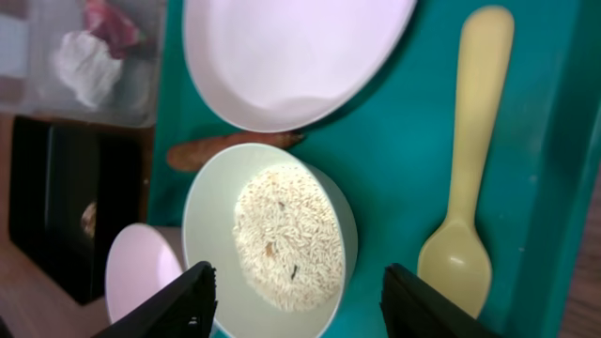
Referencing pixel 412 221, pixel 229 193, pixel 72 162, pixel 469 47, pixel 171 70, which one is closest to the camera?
pixel 469 47

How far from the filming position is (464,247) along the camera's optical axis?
0.147 m

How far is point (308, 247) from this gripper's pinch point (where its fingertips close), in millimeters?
97

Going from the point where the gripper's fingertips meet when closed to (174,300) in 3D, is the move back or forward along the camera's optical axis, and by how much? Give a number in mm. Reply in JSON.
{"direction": "back", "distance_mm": 27}

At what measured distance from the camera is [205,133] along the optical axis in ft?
0.872

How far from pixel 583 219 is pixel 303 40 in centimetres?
17.6

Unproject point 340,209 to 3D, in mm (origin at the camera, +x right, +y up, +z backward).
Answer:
(23, -23, -163)

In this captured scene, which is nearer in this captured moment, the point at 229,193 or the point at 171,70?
the point at 229,193

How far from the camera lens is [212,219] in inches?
8.43

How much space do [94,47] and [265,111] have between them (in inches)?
9.06

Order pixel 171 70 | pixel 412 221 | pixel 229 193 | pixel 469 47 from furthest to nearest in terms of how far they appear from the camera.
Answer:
pixel 171 70 → pixel 229 193 → pixel 412 221 → pixel 469 47

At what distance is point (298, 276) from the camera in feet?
0.634

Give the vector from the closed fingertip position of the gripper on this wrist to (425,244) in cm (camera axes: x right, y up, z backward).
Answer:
(6.7, -0.5, -6.4)

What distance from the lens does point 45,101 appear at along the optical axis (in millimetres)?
456

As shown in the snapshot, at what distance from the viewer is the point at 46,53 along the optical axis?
17.62 inches

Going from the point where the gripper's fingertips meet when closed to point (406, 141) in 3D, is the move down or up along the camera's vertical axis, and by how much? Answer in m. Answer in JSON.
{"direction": "up", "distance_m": 0.050}

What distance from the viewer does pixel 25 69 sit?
44.3 cm

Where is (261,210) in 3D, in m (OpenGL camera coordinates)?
(-0.025, -0.030, -0.210)

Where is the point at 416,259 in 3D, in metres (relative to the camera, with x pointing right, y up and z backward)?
(0.066, -0.051, -0.169)

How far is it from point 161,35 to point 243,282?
245 millimetres

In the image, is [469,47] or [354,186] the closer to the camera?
[469,47]

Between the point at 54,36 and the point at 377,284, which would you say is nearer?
the point at 377,284

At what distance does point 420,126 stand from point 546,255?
0.082m

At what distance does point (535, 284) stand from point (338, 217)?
0.092m

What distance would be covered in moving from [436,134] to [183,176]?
0.710ft

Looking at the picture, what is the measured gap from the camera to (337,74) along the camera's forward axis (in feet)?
0.626

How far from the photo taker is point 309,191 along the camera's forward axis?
0.638 ft
